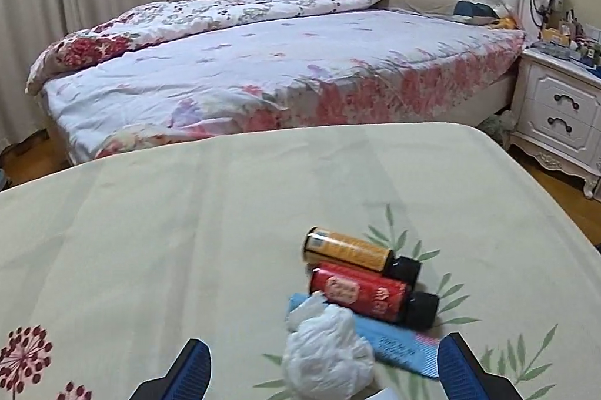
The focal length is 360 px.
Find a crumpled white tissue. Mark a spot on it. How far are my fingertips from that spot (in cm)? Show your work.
Where the fingertips would meet: at (322, 345), depth ≈ 13.1 cm
Crumpled white tissue: at (327, 364), depth ≈ 14.7 cm
Ahead = object depth − fingertip depth = 14.7 − 13.1 = 1.6 cm
Right of the fingertips ≈ 0.2 cm
Down from the fingertips ≈ 1.3 cm
Distance = √(ahead² + right² + down²) = √(1.6² + 0.2² + 1.3²) = 2.1 cm
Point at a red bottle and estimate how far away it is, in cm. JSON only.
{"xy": [359, 292], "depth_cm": 18.9}
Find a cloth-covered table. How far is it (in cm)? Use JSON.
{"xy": [141, 238], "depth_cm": 24.9}
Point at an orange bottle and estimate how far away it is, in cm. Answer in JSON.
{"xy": [346, 251], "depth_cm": 21.0}
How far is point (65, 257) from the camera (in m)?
0.235
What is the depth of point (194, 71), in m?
0.595
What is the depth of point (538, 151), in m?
1.443
